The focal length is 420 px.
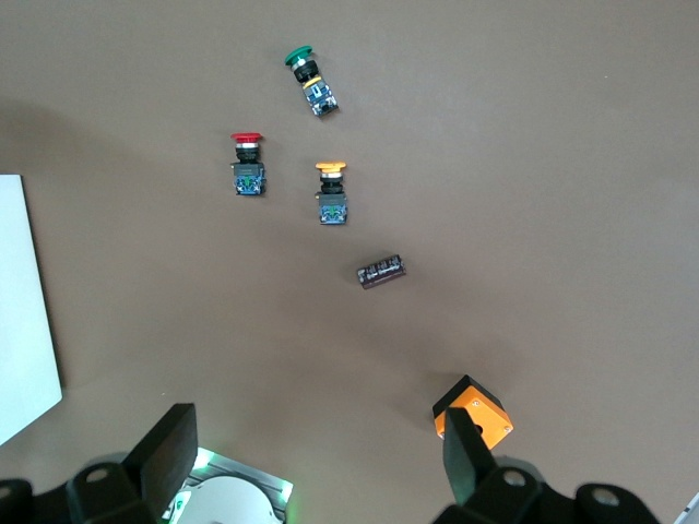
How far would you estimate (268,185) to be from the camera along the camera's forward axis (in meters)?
0.570

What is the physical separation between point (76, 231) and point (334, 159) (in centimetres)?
38.9

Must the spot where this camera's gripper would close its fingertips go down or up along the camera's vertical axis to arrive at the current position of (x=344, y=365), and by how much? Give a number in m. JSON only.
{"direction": "down", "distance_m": 0.092}

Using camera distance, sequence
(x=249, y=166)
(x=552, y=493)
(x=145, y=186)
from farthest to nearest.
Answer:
(x=145, y=186) > (x=249, y=166) > (x=552, y=493)

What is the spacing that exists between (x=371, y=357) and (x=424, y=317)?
0.099 metres

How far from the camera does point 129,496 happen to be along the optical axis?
0.101m

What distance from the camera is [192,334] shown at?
0.636m

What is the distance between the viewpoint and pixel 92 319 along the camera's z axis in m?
0.641

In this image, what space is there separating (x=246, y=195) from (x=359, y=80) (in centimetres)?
21.2

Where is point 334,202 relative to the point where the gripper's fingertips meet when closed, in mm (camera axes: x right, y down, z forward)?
(-11, -139, 381)

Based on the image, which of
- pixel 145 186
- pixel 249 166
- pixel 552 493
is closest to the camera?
pixel 552 493

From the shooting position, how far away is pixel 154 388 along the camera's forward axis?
66.4 centimetres

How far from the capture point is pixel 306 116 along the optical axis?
1.786 ft

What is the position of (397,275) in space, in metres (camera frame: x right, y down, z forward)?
(0.061, 0.016, 0.572)

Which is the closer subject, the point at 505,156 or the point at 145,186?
the point at 505,156

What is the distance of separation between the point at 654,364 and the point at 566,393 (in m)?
0.128

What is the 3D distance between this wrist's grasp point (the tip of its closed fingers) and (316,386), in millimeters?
499

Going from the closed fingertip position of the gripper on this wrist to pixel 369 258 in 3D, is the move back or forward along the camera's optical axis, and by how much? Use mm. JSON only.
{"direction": "forward", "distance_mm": 423}

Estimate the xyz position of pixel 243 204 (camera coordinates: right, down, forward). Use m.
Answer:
(-0.149, -0.081, 0.579)

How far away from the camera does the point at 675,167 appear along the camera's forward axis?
531 mm

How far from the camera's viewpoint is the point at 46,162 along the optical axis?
1.910 feet

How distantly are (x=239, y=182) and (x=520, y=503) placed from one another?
1.674 feet

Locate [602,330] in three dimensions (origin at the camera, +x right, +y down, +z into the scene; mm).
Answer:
(353, 94, 592)

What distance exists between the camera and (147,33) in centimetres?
53.1

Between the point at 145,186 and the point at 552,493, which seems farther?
the point at 145,186
